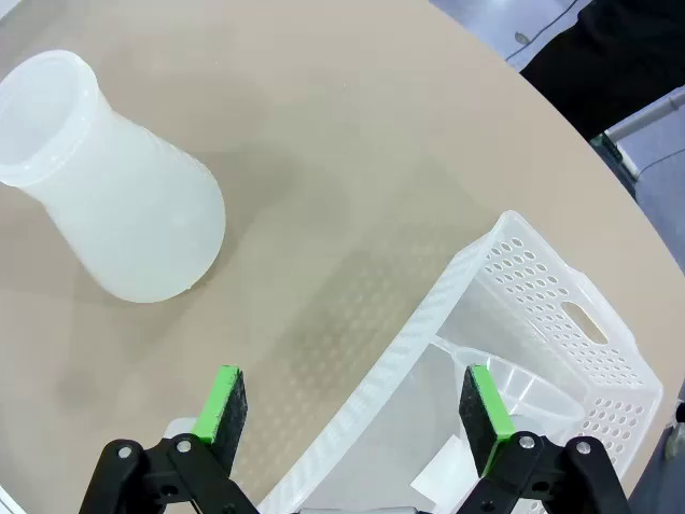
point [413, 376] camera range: 27.1 cm
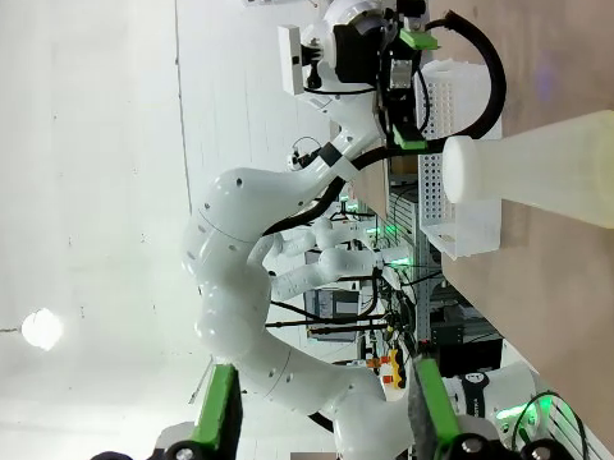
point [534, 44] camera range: 48.4 cm
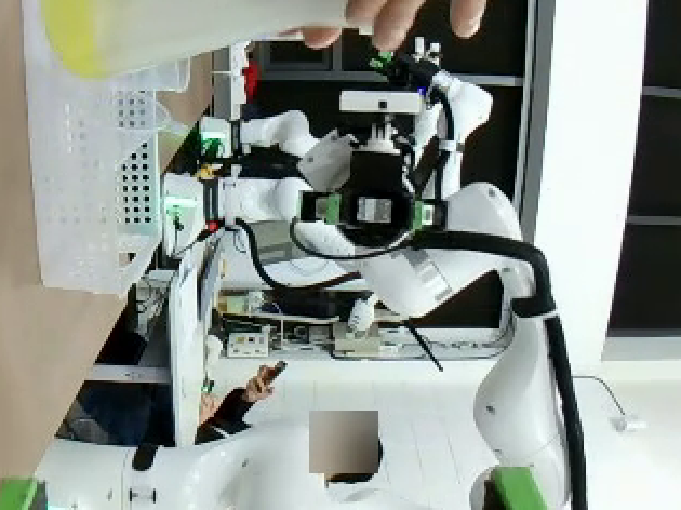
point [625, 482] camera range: 391.6 cm
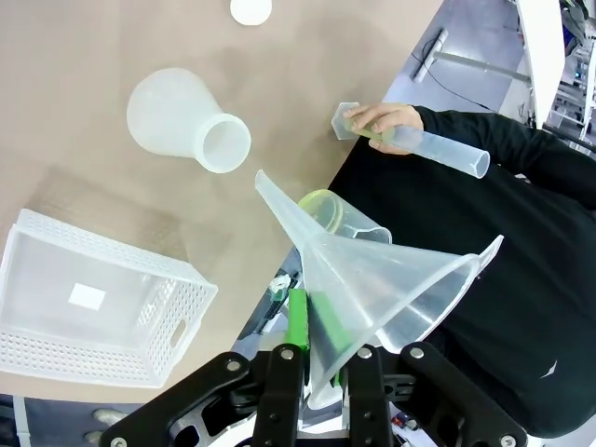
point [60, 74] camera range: 27.0 cm
